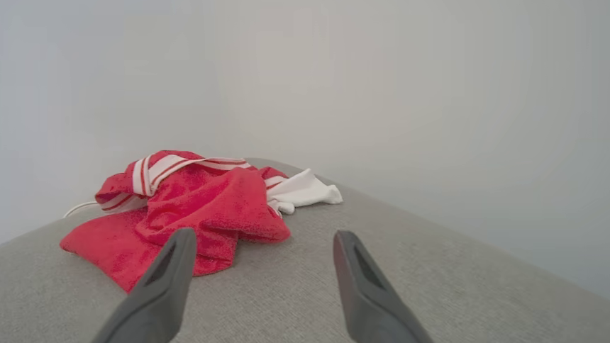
the garment at (189, 207) distance from viewpoint: 32 cm
point (289, 298) z distance from camera: 28 cm
point (293, 204) camera depth: 42 cm
estimated 3D distance, the garment at (189, 207) to point (289, 298): 13 cm
point (247, 173) depth value: 36 cm
point (208, 198)-point (357, 200) closer to camera: point (208, 198)
dist point (247, 173) to point (208, 198): 5 cm
point (599, 265) z distance from camera: 47 cm
